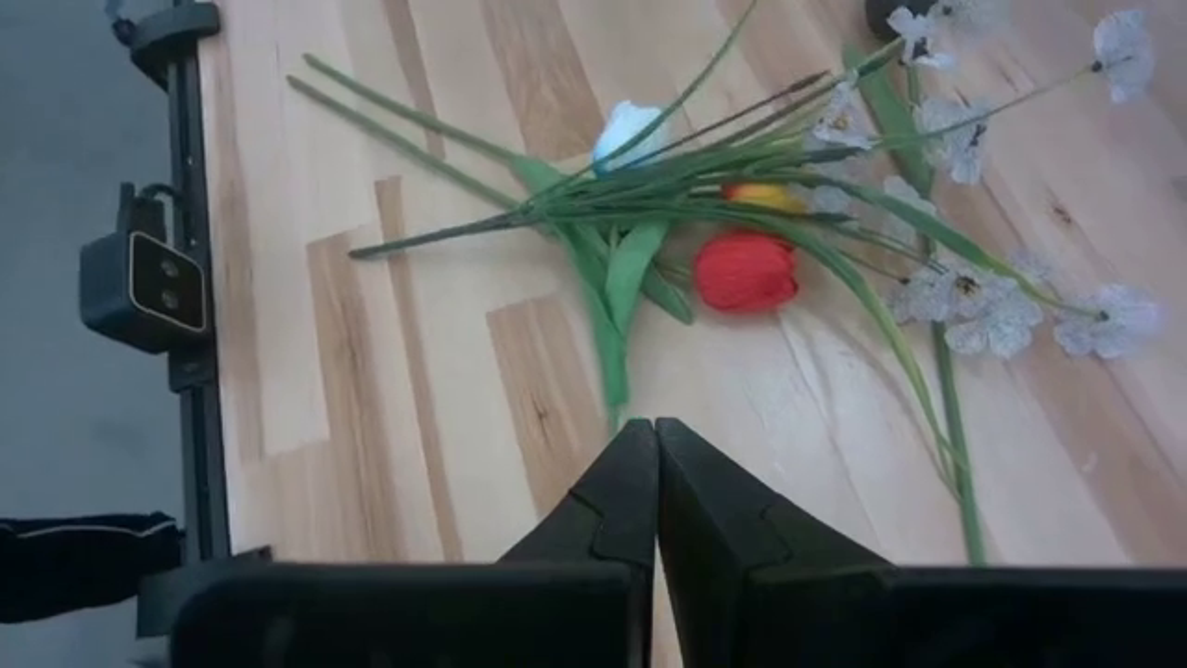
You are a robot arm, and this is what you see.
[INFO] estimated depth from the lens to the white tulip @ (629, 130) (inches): 11.4
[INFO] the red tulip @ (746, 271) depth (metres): 0.265
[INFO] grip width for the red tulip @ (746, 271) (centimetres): 4.4
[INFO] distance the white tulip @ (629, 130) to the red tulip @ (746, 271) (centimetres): 8.9
